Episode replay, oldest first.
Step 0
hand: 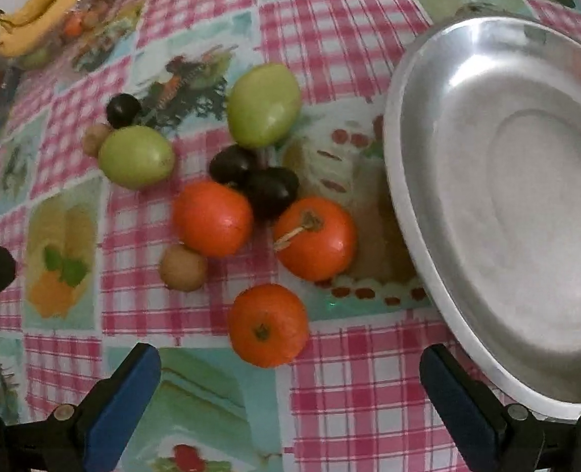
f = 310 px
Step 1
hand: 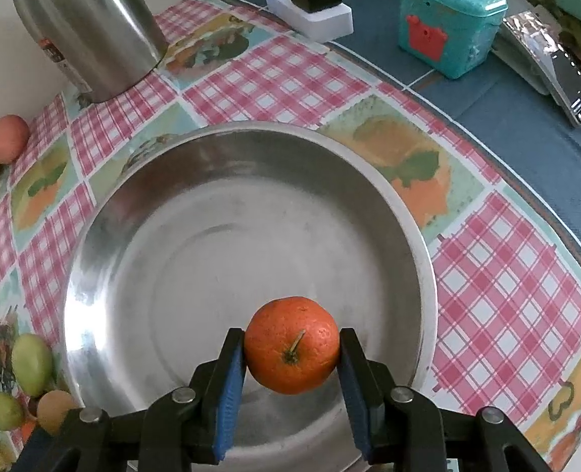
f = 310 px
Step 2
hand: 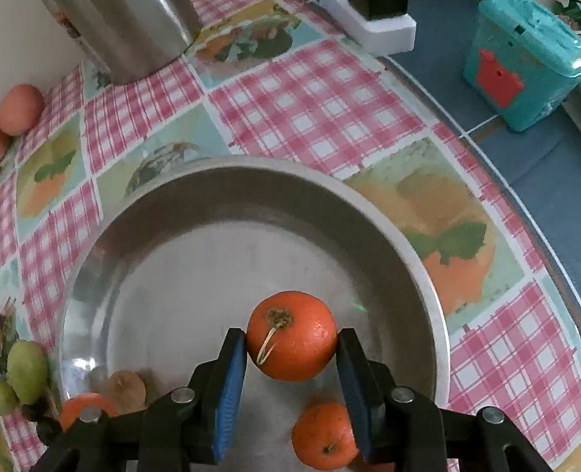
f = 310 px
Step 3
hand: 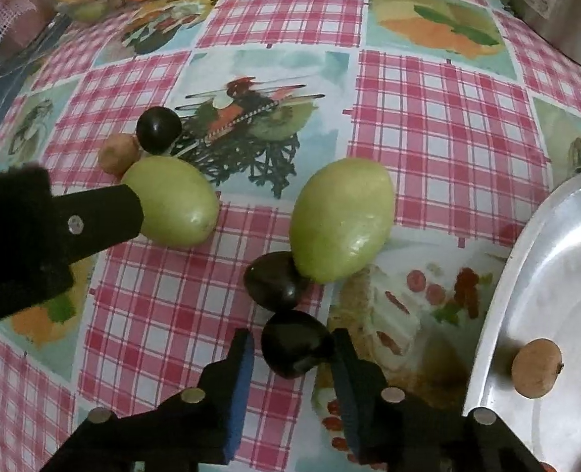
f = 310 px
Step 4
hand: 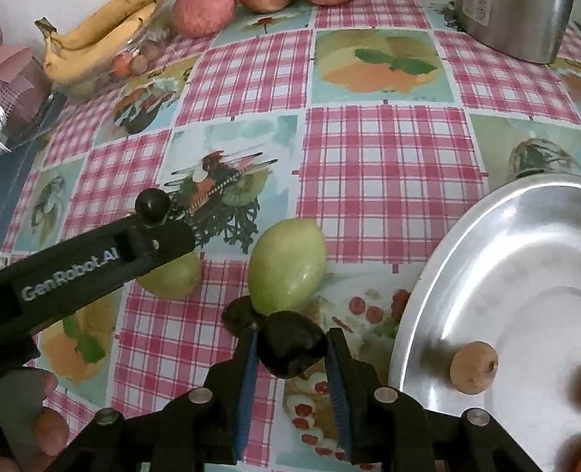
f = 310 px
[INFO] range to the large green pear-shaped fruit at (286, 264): 15 centimetres.
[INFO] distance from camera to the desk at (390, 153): 20 centimetres.
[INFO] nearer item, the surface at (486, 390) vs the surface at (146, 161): The surface at (486, 390).
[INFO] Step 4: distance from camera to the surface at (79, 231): 25 centimetres.
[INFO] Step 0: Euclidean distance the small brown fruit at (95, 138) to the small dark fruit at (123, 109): 3 centimetres.
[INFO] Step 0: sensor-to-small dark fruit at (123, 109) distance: 19 centimetres.
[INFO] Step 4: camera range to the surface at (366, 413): 7 centimetres.
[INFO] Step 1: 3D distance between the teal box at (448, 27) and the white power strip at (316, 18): 13 centimetres.
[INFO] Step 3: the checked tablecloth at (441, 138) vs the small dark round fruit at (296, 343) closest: The small dark round fruit.
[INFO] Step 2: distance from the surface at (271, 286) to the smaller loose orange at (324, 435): 9 centimetres.
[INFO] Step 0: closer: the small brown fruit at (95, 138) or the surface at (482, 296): The surface at (482, 296).
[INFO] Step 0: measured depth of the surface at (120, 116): 19 centimetres.
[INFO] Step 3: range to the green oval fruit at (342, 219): 11 centimetres.
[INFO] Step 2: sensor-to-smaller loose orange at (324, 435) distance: 12 centimetres.
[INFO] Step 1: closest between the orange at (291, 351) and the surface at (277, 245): The orange at (291, 351).
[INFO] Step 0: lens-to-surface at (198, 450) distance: 14 centimetres.
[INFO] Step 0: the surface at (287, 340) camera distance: 12 centimetres.
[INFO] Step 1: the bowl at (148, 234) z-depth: 21 centimetres.
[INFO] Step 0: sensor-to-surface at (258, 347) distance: 12 centimetres.
